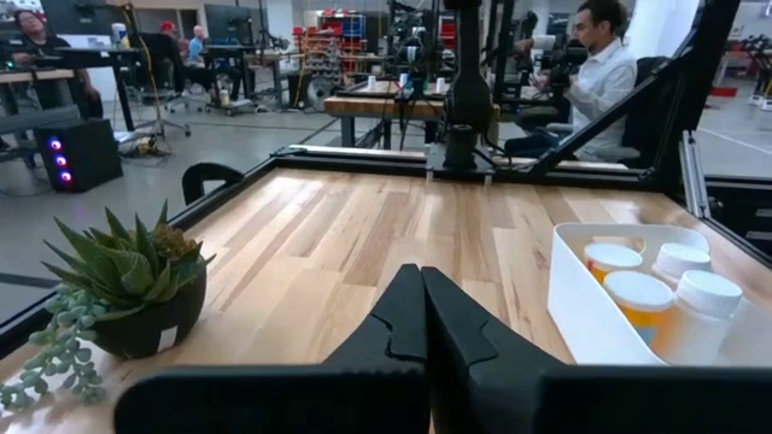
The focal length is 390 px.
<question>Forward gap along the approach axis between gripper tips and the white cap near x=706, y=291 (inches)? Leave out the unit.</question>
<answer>6.1</answer>
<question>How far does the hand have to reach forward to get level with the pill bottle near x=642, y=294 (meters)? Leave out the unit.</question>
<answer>0.156</answer>
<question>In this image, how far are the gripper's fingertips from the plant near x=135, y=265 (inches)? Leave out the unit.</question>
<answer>9.4</answer>
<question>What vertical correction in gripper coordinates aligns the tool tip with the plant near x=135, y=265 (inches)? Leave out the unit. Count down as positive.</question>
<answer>2.5</answer>
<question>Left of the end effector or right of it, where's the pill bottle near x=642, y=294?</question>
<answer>right</answer>
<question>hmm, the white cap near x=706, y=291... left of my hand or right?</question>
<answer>right</answer>
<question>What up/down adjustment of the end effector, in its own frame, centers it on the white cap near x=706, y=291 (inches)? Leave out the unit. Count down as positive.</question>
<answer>3.6</answer>
